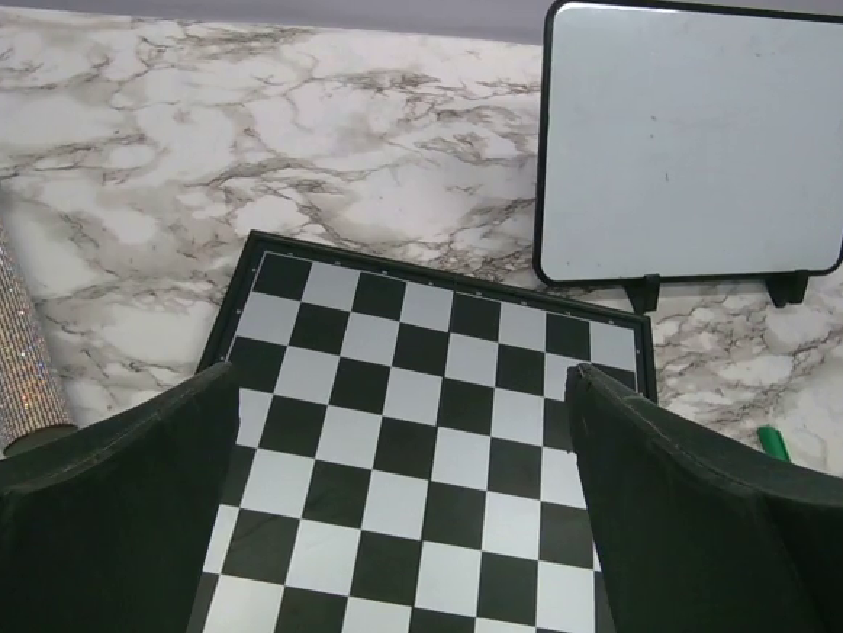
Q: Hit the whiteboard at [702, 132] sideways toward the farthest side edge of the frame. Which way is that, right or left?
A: Left
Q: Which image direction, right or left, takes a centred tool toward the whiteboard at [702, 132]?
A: Right
